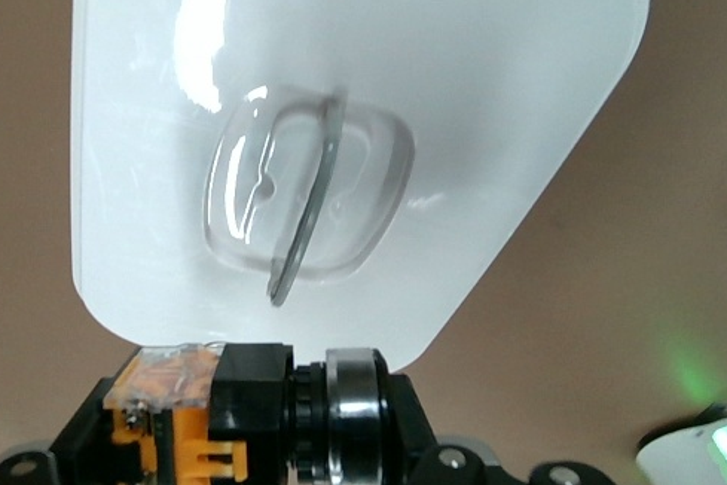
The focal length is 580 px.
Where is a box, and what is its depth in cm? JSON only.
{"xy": [469, 20], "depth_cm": 23.1}
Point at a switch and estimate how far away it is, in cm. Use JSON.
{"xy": [208, 430], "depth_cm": 12.8}
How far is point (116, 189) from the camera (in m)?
0.295
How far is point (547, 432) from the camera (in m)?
0.768
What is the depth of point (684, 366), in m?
0.656
